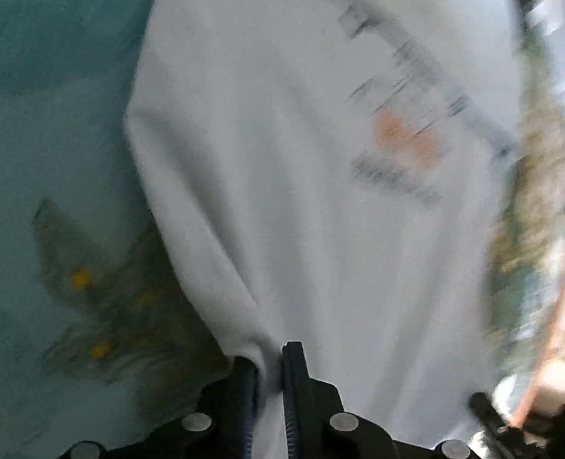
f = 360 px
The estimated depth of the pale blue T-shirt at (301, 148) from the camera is 15.7 centimetres.
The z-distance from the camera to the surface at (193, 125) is 12.3 centimetres.
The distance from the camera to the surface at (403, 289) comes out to 21.4 centimetres.
